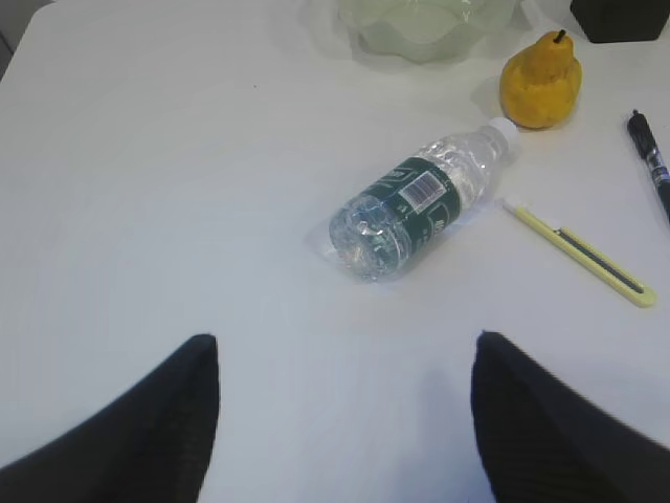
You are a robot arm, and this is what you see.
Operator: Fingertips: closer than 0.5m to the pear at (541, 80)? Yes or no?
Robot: yes
